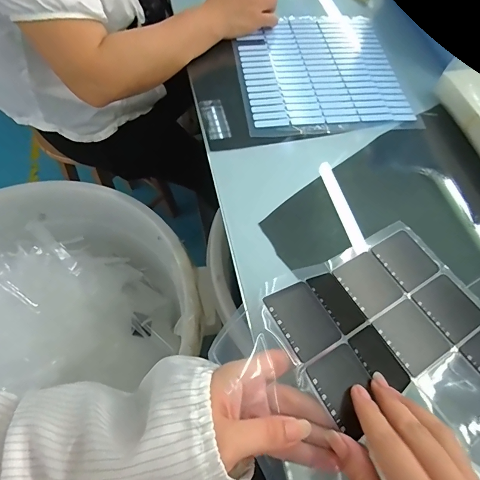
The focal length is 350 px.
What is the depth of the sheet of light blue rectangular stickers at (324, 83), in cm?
52.9
